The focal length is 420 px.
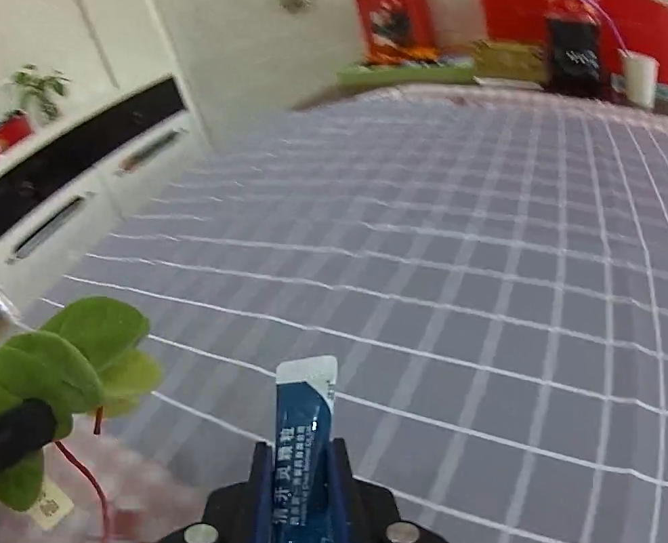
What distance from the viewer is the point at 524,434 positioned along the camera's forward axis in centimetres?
16.4

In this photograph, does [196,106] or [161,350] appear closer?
[161,350]

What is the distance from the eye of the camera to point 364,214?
347 millimetres

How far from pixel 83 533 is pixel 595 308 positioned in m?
0.315

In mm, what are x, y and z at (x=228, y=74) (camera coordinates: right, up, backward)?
(-328, 670, -1257)

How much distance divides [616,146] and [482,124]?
6.84 inches

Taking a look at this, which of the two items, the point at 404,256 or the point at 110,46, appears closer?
the point at 404,256

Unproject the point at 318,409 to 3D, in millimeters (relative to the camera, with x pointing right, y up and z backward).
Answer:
(-5, -44, -127)

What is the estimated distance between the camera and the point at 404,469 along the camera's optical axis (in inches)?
6.44

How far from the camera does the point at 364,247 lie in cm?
30.8

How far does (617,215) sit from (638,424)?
20.1cm

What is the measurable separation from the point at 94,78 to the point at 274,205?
1451mm

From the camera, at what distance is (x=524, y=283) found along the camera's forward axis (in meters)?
0.244

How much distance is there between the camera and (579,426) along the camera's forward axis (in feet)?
0.524

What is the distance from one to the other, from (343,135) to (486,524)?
1.592 feet

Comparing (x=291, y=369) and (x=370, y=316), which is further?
(x=370, y=316)

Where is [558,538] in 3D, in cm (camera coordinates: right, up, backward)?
(9.2, -9.8, -12.2)

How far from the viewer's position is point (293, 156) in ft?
1.655

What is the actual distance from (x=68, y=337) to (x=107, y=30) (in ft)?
5.425

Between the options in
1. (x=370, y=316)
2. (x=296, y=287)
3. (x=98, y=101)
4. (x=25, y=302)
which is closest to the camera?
(x=370, y=316)

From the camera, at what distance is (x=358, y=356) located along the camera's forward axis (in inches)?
8.77

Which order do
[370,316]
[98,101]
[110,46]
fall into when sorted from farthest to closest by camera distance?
[110,46] → [98,101] → [370,316]

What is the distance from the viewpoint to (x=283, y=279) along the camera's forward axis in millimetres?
296
